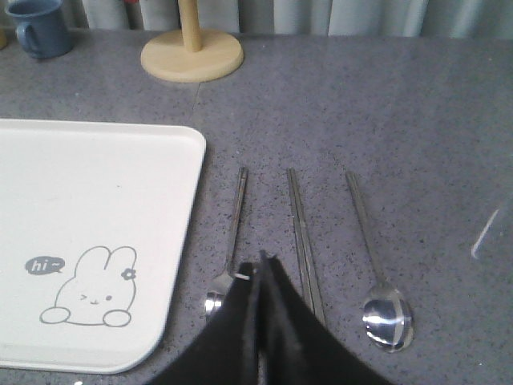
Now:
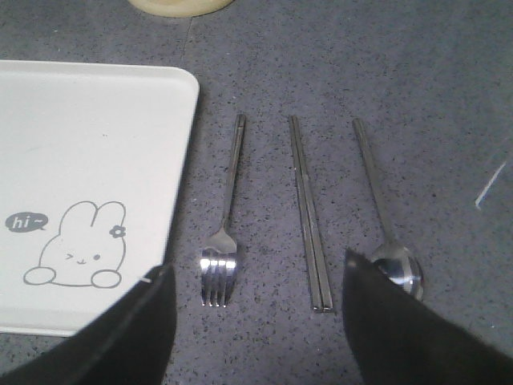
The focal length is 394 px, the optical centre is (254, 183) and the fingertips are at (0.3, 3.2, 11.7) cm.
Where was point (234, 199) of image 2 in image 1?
[237, 244]
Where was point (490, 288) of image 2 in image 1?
[477, 327]
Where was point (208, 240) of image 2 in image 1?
[213, 282]
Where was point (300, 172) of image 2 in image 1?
[298, 220]
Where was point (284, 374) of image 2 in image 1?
out of view
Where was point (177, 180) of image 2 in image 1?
[184, 227]
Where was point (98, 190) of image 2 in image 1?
[111, 236]
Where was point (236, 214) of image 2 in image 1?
[238, 258]
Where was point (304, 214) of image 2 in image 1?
[301, 258]
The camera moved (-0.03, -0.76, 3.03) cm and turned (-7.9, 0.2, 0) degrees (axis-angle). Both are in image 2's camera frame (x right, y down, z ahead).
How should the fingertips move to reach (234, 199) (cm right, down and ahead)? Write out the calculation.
Same point in image 1: (237, 244)
Lens distortion: small
Corrected for the turn = (237, 244) rotated by (7.9, -0.2, 0) degrees = (236, 189)
Parallax in y = 189 - 199 = -10 px
Pixels from centre = 189 - 183 = 6 px
Depth = (focal length * move down - pixels from centre * move ahead) / parallax = (394 * (-0.76) - 6 * 3.03) / (-10) = (-299.44 - 18.18) / (-10) = -317.62 / (-10) = 31.8 cm
Right of the camera = (x - centre x) * depth / focal length = (234 - 254) * 31.8 / 394 = -1.6 cm
Down from the camera = (y - centre y) * depth / focal length = (199 - 183) * 31.8 / 394 = 1.3 cm
Offset = (right, down, depth) - fingertips = (-1.6, 1.3, 31.8) - (0.3, 3.2, 11.7) = (-1.9, -1.9, 20.1) cm
Would closing now pinch that exact spot? no
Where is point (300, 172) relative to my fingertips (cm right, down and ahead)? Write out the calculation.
Same point in image 1: (298, 220)
Lens distortion: small
Corrected for the turn = (298, 220) rotated by (7.9, -0.2, 0) degrees = (296, 166)
Parallax in y = 166 - 172 = -6 px, too small to triangulate
Depth: about 33.5 cm
Right of the camera = (x - centre x) * depth / focal length = (300 - 254) * 33.5 / 394 = 3.9 cm
Down from the camera = (y - centre y) * depth / focal length = (172 - 183) * 33.5 / 394 = -0.9 cm
Offset = (right, down, depth) - fingertips = (3.9, -0.9, 33.5) - (0.3, 3.2, 11.7) = (3.6, -4.1, 21.8) cm
Would closing now pinch that exact spot? no
